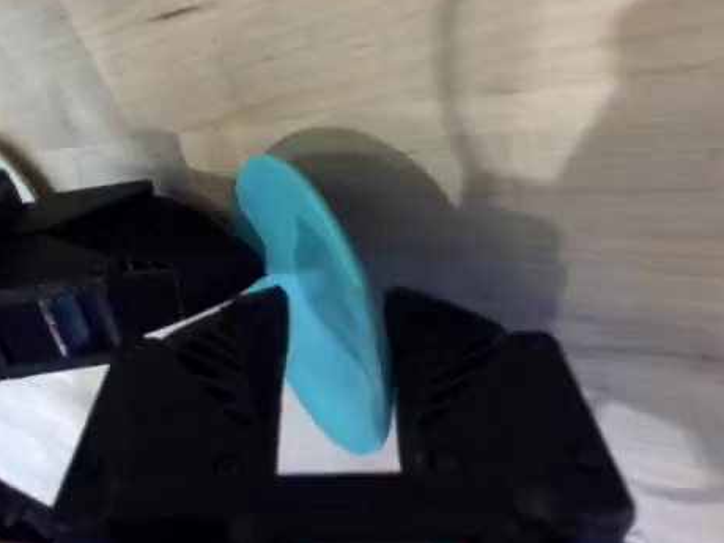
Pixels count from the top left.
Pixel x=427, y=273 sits 212 mm from the camera.
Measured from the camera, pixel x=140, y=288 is 202 mm away.
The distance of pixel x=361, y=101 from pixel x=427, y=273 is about 66 mm.
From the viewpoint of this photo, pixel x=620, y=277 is 177 mm away.
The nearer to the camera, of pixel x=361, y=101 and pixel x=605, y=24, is pixel x=605, y=24.
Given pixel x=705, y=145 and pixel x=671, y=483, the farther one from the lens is pixel x=671, y=483.
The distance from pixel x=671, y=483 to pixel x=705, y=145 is 121 mm.
